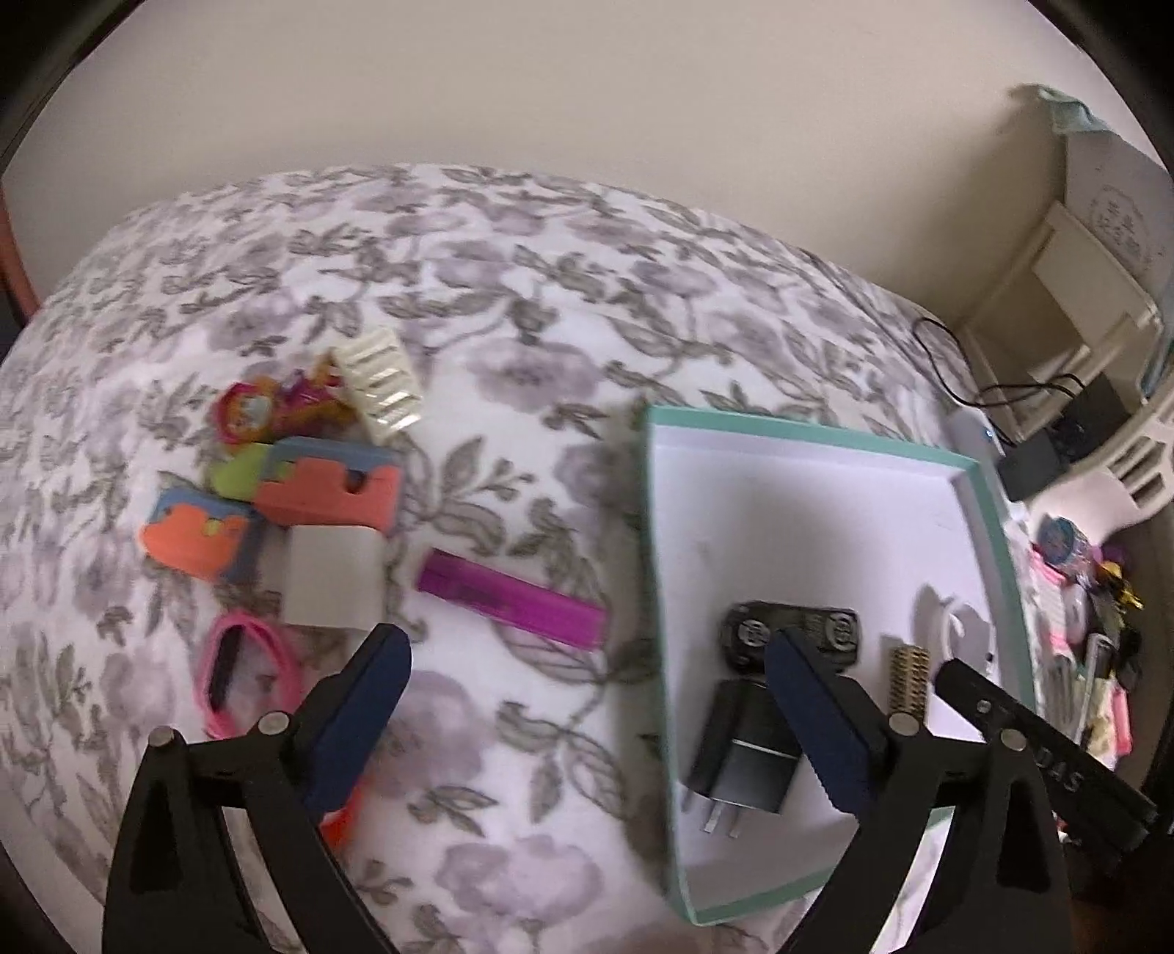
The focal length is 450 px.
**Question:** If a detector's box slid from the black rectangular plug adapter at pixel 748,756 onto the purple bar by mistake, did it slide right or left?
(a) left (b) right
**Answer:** (a)

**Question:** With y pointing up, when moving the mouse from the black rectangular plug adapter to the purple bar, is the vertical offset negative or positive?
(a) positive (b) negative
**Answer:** (a)

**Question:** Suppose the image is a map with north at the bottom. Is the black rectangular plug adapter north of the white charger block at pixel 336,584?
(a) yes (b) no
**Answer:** (a)

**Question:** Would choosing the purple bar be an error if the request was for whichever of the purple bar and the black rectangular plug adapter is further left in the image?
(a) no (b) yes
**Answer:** (a)

